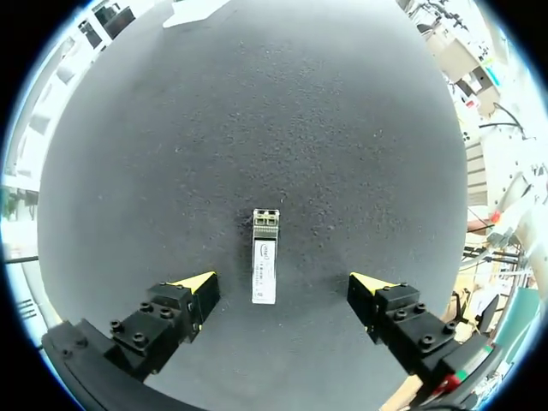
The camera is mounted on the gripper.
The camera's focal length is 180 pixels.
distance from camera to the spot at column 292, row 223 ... 0.103 metres
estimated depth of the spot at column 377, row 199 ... 0.107 metres
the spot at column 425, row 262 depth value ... 0.106 metres
